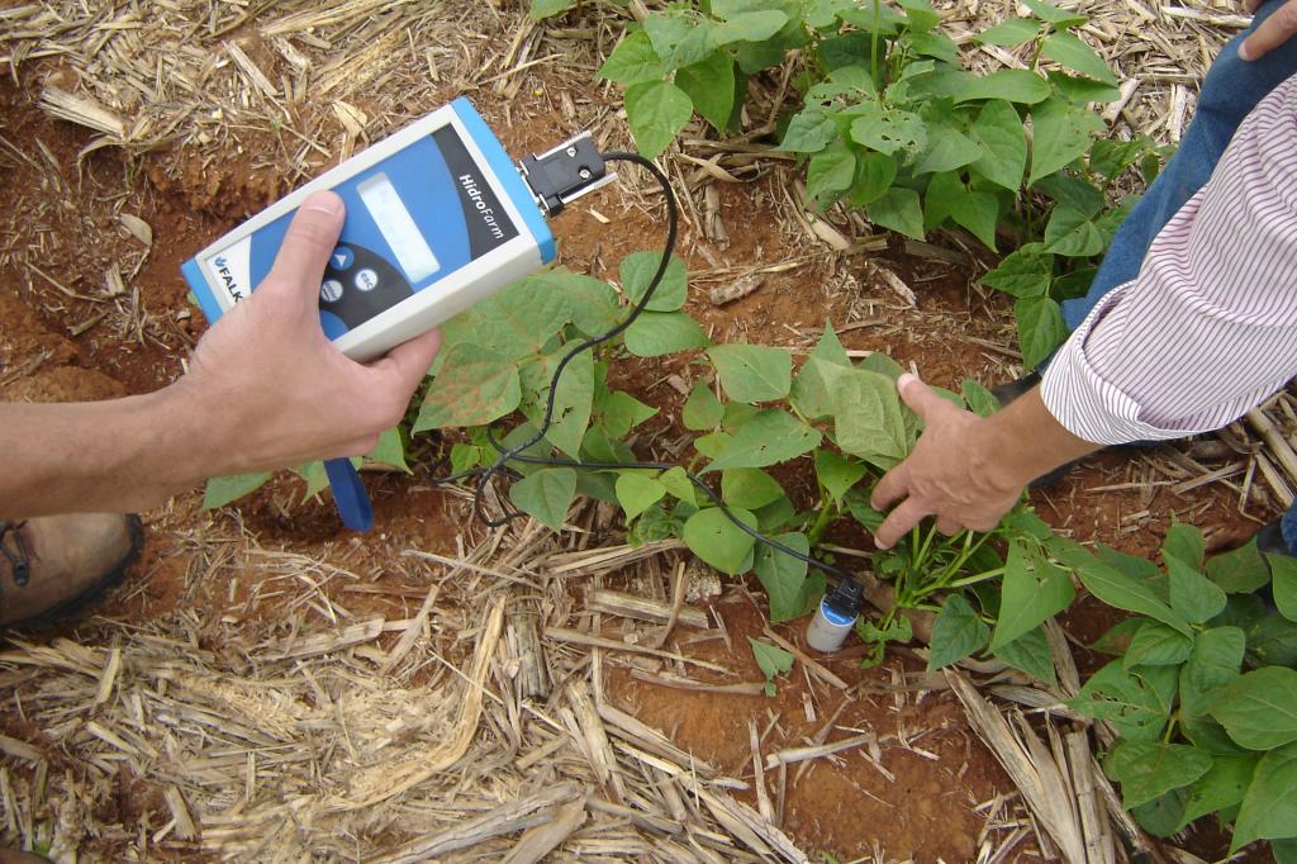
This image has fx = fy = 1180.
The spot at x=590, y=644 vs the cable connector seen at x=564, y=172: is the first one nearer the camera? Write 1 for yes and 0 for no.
0
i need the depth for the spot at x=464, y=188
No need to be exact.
The depth is 72 cm.
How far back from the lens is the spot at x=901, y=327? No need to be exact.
It's about 102 cm away.
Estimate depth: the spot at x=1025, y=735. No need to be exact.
That's 87 cm.
